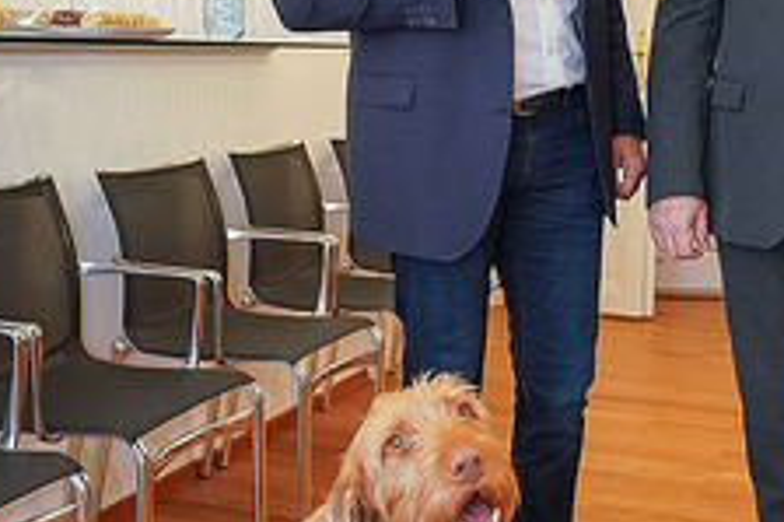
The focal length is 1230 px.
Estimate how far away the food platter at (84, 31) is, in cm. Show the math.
Edge pixels: (0, 30), (172, 34)
Actual size ≈ 33.4 cm
Apparent size = √((172 - 0)² + (34 - 30)²) = 172 px
Depth = focal length × actual size / apparent size = 1230 × 33.4 / 172 = 238.8 cm
